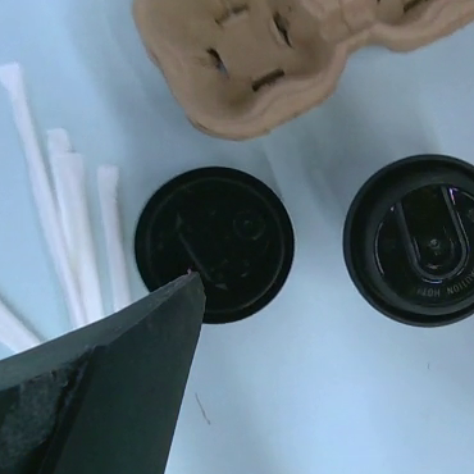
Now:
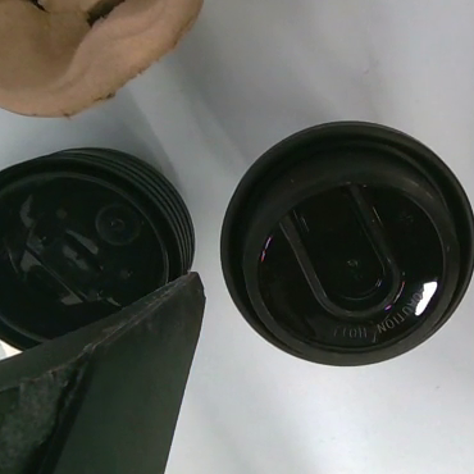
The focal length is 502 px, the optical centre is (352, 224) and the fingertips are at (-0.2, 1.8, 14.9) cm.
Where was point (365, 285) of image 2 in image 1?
[441, 258]
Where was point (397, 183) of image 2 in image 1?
[470, 189]
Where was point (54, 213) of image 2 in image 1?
[207, 211]
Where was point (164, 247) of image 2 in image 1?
[282, 241]
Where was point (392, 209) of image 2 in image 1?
[464, 207]
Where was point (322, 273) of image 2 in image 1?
[415, 246]
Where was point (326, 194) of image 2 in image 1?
[424, 191]
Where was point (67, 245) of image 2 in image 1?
[210, 237]
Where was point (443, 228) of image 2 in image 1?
out of view
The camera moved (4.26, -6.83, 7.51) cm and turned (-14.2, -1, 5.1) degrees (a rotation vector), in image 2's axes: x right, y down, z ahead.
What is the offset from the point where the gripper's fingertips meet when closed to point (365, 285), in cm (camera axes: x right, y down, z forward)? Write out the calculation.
Same point in image 1: (441, 258)
Lens distortion: small
Without the rotation = (441, 258) rotated by (14.2, 1, -5.1) degrees = (449, 124)
Shift in y = 124 - 285 = -161 px
Pixels from centre = 124 - 224 = -100 px
Depth = (focal length × move down - pixels from centre × move ahead) / shift = (502 × (-6.83) - (-100) × 7.51) / (-161) = (-3428.66 - (-751)) / (-161) = -2677.66 / (-161) = 16.6 cm
Right of the camera = (x - centre x) × depth / focal length = (365 - 352) × 16.6 / 502 = 0.4 cm
Down from the camera = (y - centre y) × depth / focal length = (285 - 224) × 16.6 / 502 = 2.0 cm
Offset = (right, down, depth) - fingertips = (0.4, 2.0, 16.6) - (-0.2, 1.8, 14.9) = (0.6, 0.2, 1.7) cm
Is that point where the fingertips would close? maybe
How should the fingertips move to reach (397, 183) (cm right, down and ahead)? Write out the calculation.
Same point in image 1: (470, 189)
Lens distortion: small
Without the rotation = (470, 189) rotated by (14.2, 1, -5.1) degrees = (476, 47)
Shift in y = 47 - 183 = -136 px
Pixels from centre = 47 - 224 = -177 px
Depth = (focal length × move down - pixels from centre × move ahead) / shift = (502 × (-6.83) - (-177) × 7.51) / (-136) = (-3428.66 - (-1329.27)) / (-136) = -2099.39 / (-136) = 15.4 cm
Right of the camera = (x - centre x) × depth / focal length = (397 - 352) × 15.4 / 502 = 1.4 cm
Down from the camera = (y - centre y) × depth / focal length = (183 - 224) × 15.4 / 502 = -1.3 cm
Offset = (right, down, depth) - fingertips = (1.4, -1.3, 15.4) - (-0.2, 1.8, 14.9) = (1.6, -3.1, 0.5) cm
Is that point where the fingertips would close? no
